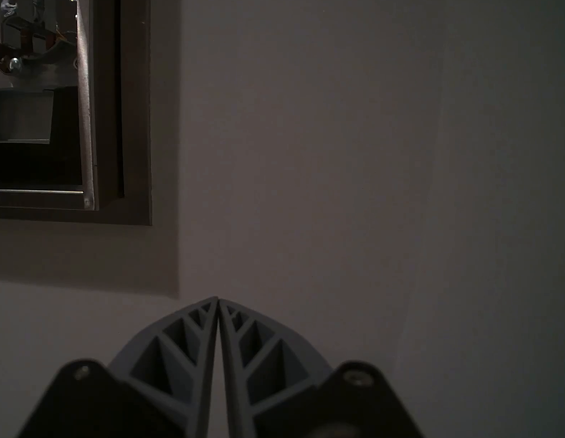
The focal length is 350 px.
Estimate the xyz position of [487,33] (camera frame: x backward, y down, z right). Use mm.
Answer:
(-291, -158, 182)

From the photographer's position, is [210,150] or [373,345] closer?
[210,150]

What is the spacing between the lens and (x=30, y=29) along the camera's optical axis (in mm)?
203

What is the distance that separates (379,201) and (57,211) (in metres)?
0.273

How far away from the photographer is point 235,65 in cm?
27.6

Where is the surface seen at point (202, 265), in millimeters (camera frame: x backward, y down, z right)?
(-318, 43, -72)

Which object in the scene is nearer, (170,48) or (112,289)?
(170,48)

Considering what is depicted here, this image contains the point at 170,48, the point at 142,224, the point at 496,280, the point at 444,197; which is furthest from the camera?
the point at 496,280

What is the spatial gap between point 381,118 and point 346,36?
2.91 inches

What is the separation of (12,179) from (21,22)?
11.8 centimetres

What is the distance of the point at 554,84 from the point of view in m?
0.307

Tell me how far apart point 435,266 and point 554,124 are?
6.91 inches

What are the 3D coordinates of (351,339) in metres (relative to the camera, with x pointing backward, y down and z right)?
(-0.353, 0.119, 0.070)

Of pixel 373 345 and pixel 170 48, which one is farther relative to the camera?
pixel 373 345

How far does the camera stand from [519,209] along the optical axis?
0.333 m

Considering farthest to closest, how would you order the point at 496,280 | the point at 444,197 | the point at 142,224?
the point at 496,280, the point at 444,197, the point at 142,224

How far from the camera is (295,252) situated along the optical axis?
0.324 m

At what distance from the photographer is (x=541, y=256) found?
348mm

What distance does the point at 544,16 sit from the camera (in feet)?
0.953

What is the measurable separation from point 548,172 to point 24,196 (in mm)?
460

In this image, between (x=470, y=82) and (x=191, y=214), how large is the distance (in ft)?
0.881

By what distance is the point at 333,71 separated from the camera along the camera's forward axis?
0.287m

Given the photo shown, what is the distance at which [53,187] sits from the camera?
0.233 meters
